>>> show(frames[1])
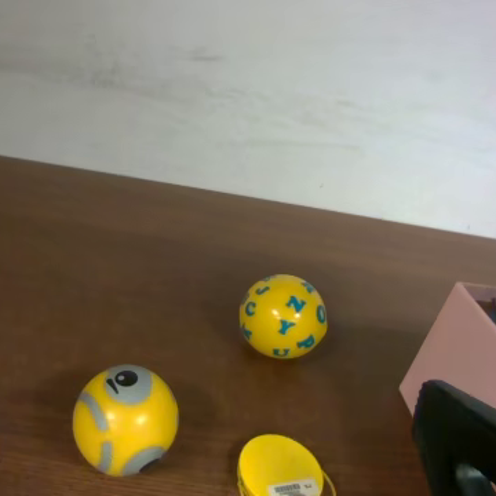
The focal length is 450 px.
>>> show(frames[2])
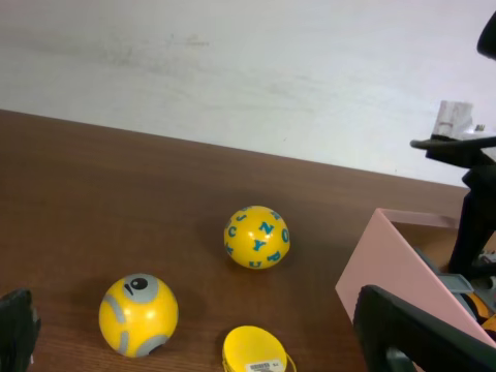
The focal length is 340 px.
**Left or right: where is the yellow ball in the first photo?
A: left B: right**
A

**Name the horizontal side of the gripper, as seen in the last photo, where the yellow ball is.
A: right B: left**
B

